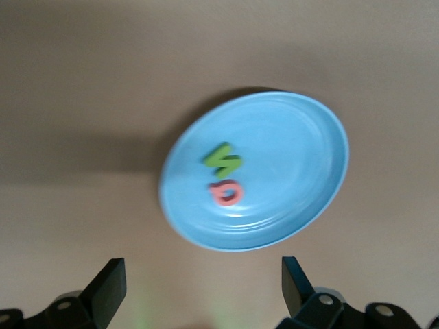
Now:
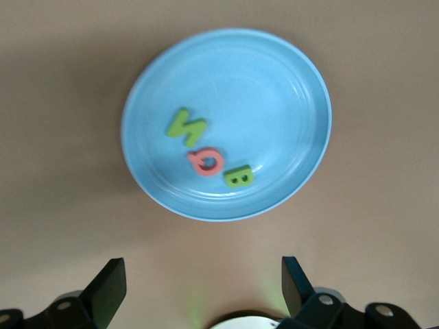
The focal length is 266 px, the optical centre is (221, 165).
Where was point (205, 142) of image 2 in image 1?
[233, 176]
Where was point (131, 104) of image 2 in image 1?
[189, 131]
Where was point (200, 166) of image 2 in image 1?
[218, 195]
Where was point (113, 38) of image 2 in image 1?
[190, 66]
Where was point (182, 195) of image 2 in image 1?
[193, 220]
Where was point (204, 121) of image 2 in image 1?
[240, 159]
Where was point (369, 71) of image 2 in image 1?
[373, 149]
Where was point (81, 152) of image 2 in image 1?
[110, 159]
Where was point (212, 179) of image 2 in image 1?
[223, 210]
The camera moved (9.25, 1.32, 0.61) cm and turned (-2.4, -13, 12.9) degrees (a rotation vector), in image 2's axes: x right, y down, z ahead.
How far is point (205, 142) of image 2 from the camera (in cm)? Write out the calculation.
In image 1: (233, 176)
Lens distortion: small
Without the rotation = (233, 176) rotated by (2.4, 13, -12.9) degrees = (296, 155)
Shift in x = 296 - 205 = 91 px
Pixels from centre = 296 - 221 = 75 px
Depth = (focal length × move right - pixels from centre × move ahead) / shift = (266 × 9.25 - 75 × 0.61) / 91 = (2460.5 - 45.75) / 91 = 2414.75 / 91 = 26.5 cm
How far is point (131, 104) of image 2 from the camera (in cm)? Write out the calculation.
In image 1: (189, 131)
Lens distortion: small
Without the rotation = (189, 131) rotated by (2.4, 13, -12.9) degrees = (241, 121)
Shift in x = 241 - 131 = 110 px
Pixels from centre = 241 - 221 = 20 px
Depth = (focal length × move right - pixels from centre × move ahead) / shift = (266 × 9.25 - 20 × 0.61) / 110 = (2460.5 - 12.2) / 110 = 2448.3 / 110 = 22.3 cm
